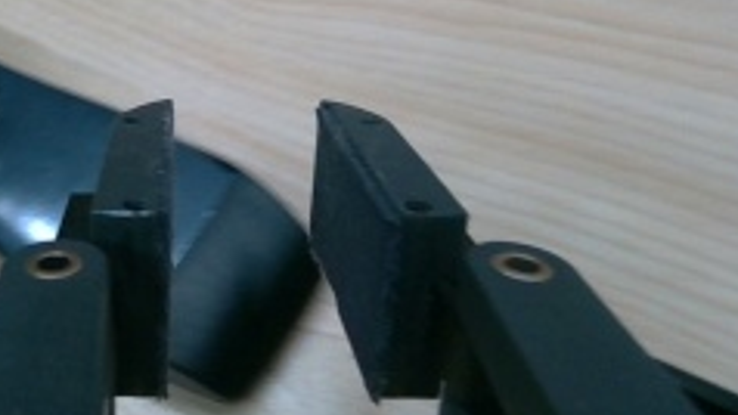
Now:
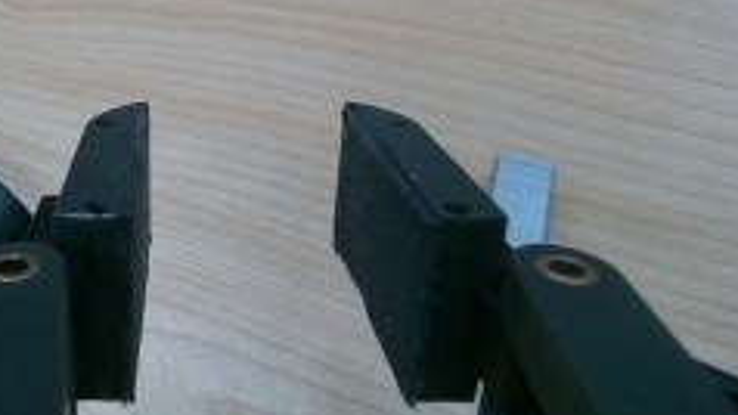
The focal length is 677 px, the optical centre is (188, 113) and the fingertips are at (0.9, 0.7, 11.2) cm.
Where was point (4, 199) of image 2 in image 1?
[288, 225]
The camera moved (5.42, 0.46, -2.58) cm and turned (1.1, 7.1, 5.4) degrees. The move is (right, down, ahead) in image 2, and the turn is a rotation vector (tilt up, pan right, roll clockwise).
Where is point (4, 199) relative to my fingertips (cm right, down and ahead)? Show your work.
Same point in image 1: (288, 225)
Lens distortion: small
With the camera's turn undone = (288, 225) rotated by (-1.1, -7.1, -5.4) degrees = (214, 231)
Shift in x = 214 - 4 = 210 px
Pixels from centre = 214 - 188 = 26 px
Depth = (focal length * move right - pixels from centre * move ahead) / shift = (677 * 5.42 - 26 * (-2.58)) / 210 = (3669.34 - (-67.08)) / 210 = 3736.42 / 210 = 17.8 cm
Right of the camera = (x - centre x) * depth / focal length = (4 - 188) * 17.8 / 677 = -4.8 cm
Down from the camera = (y - centre y) * depth / focal length = (199 - 113) * 17.8 / 677 = 2.3 cm
From the fingertips = (right, down, depth) - fingertips = (-4.8, 2.3, 17.8) - (0.9, 0.7, 11.2) = (-5.7, 1.6, 6.6) cm
Would the fingertips close on that exact spot? no
